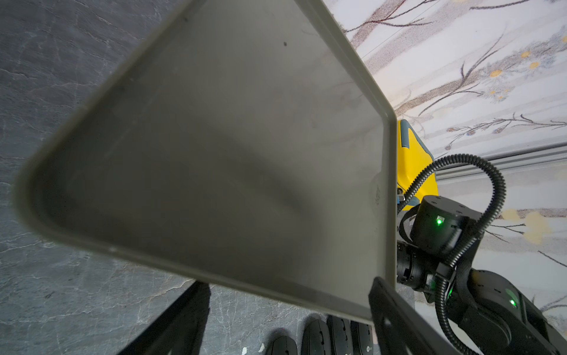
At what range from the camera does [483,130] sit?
61.6 cm

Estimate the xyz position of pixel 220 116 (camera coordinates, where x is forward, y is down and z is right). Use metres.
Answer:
(0.100, -0.028, -0.034)

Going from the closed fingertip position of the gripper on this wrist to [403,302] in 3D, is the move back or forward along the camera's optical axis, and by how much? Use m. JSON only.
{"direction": "back", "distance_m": 0.020}

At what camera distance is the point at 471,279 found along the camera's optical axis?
0.237 meters

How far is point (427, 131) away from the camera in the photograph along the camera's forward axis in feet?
2.160

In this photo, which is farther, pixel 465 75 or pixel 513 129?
pixel 513 129

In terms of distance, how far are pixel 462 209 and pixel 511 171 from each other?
0.702 metres

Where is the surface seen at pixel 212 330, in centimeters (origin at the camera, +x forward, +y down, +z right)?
(25.5, 18.6, -9.8)

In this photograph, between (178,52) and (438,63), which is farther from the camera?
(438,63)

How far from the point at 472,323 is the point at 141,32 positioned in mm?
518

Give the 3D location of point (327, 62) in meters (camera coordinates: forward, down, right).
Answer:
(0.159, -0.085, 0.031)

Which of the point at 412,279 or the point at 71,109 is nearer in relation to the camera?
the point at 71,109

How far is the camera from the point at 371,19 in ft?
1.314

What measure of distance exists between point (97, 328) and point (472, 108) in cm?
84.9

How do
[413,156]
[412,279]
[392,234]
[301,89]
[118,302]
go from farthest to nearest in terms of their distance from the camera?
[413,156], [412,279], [118,302], [392,234], [301,89]

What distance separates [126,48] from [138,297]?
0.918ft

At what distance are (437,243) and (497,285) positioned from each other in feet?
0.241

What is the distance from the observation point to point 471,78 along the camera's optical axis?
479 millimetres

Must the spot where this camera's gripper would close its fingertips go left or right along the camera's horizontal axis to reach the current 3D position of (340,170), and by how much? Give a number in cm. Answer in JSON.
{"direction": "right", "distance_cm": 3.9}

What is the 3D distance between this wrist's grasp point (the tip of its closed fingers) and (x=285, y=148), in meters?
0.071

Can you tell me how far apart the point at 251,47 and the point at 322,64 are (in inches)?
2.45

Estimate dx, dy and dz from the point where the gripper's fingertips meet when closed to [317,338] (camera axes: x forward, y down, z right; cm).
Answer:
(24.7, 21.4, 5.0)

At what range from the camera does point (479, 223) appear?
0.722 ft

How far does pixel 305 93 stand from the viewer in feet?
0.456

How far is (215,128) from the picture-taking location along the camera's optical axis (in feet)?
0.318

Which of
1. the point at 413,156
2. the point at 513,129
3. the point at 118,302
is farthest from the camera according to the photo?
the point at 513,129

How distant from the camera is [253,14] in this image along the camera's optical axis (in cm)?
12.4
